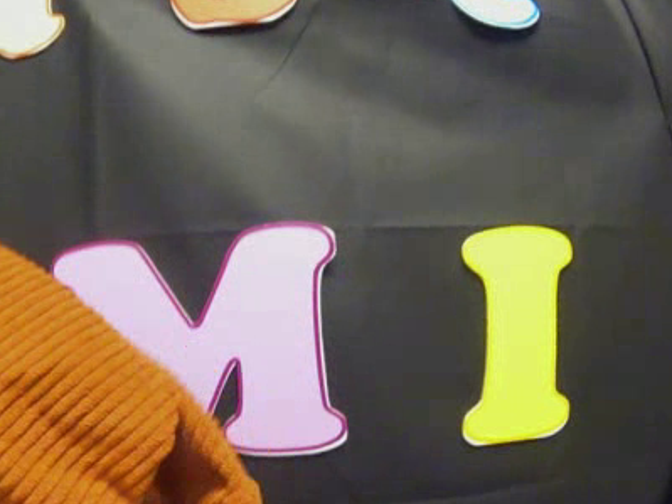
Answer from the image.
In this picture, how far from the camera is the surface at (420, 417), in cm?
59.5 cm
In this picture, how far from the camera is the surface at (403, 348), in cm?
60.8 cm
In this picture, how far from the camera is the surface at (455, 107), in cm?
69.7 cm
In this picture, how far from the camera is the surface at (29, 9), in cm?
65.9 cm
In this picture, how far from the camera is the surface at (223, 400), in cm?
56.5 cm
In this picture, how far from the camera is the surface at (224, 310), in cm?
58.2 cm
